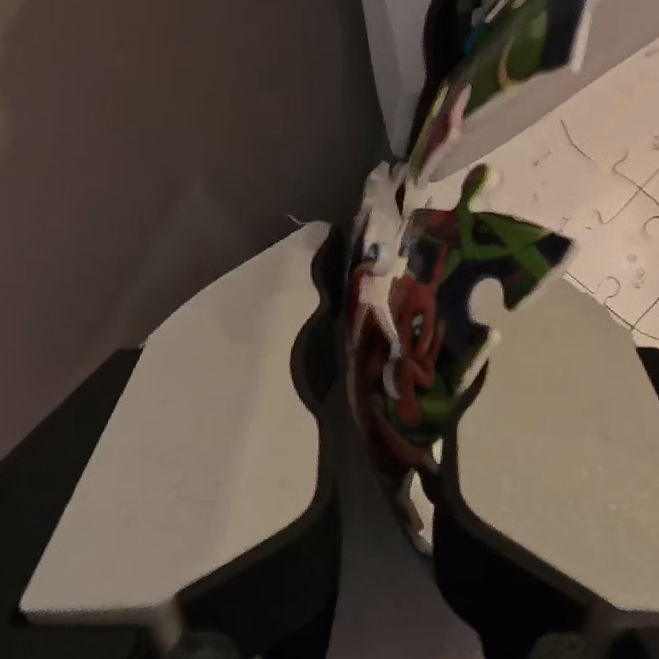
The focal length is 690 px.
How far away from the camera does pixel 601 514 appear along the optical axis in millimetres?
70

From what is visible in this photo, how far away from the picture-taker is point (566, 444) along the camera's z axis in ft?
0.256

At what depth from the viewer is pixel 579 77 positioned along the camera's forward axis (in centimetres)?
10.5

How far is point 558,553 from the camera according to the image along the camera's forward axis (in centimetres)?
6.7

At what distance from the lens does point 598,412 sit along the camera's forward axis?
82mm

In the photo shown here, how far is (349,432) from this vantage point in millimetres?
178

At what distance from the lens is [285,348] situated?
95mm

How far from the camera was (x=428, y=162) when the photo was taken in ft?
0.319

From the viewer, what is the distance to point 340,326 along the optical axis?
0.157 metres
